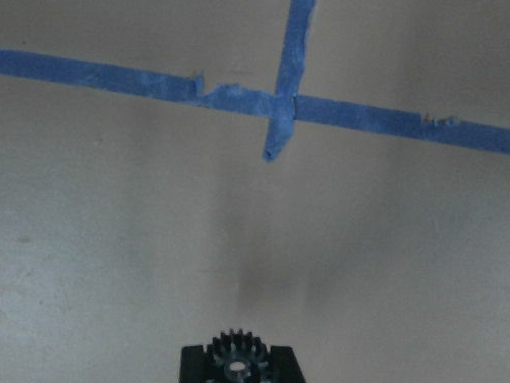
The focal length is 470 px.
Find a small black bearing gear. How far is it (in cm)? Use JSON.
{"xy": [236, 356], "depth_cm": 15.0}
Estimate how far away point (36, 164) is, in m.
0.191
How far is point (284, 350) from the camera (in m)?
0.152
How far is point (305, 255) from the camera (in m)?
0.198
